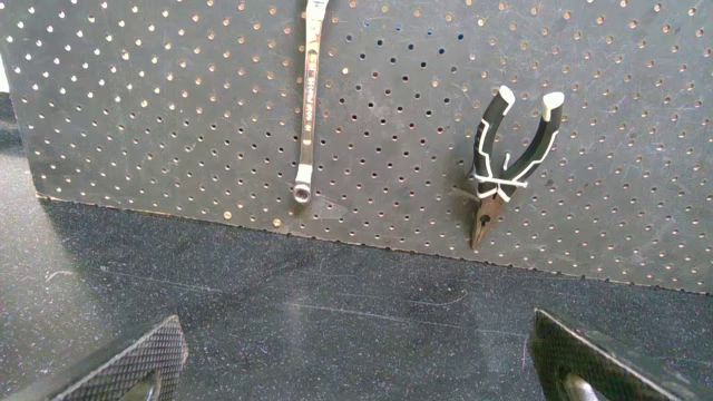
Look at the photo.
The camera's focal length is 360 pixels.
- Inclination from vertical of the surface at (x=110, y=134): 6 degrees
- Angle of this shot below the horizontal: 30 degrees
